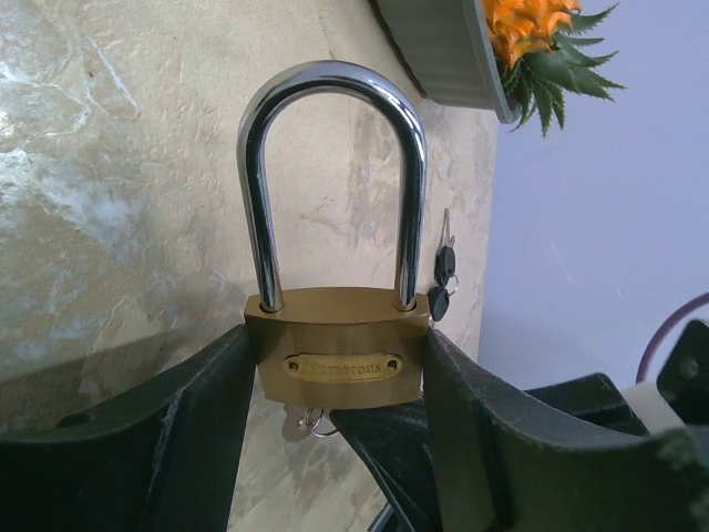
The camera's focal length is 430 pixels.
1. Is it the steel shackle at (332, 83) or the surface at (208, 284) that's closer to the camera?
the steel shackle at (332, 83)
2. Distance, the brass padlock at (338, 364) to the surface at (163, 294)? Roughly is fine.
about 6 cm
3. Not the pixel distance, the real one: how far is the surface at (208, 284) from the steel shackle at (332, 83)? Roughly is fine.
about 9 cm
